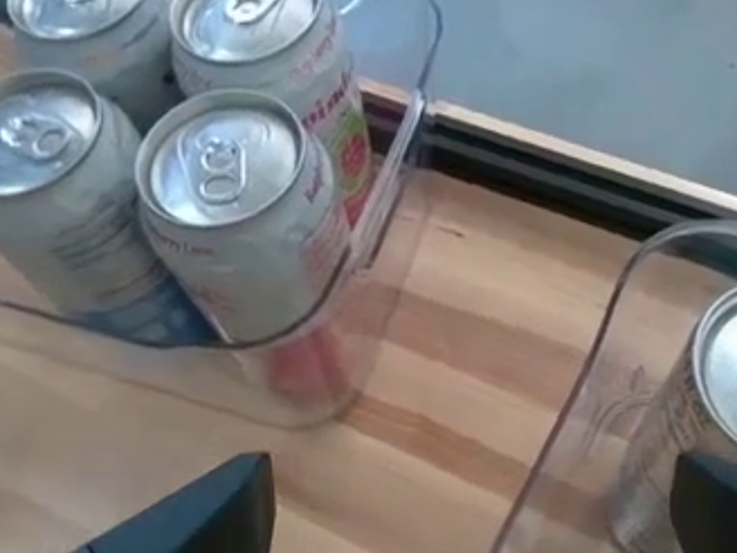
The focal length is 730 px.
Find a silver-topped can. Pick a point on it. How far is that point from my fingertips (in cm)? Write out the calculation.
Where the fingertips would meet: at (485, 481), depth ≈ 10.9 cm
Silver-topped can: at (248, 232), depth ≈ 22.0 cm
Ahead = object depth - fingertip depth = 22.0 - 10.9 = 11.1 cm
Right of the fingertips ≈ -6.0 cm
Down from the fingertips ≈ -5.6 cm
Straight-line distance = √(ahead² + right² + down²) = √(11.1² + (-6.0)² + (-5.6)²) = 13.8 cm
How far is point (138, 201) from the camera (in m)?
0.229
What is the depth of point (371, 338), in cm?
33.8
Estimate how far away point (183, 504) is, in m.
0.085
